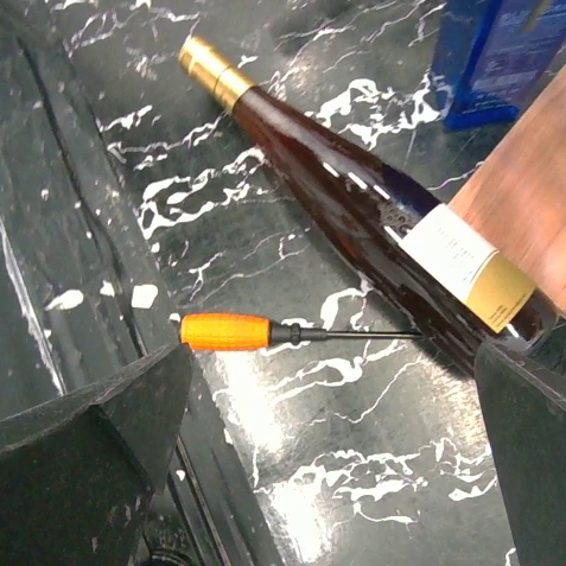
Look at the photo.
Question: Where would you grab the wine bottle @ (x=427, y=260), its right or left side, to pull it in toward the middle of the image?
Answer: Left

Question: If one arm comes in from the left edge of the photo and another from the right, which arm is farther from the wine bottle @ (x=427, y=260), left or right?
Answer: Left

